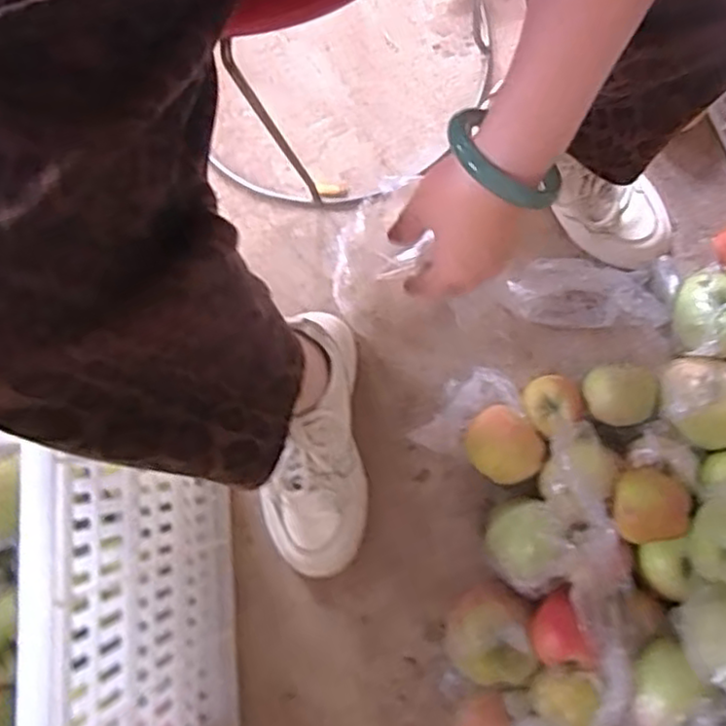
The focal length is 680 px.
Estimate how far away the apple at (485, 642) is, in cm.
60.6
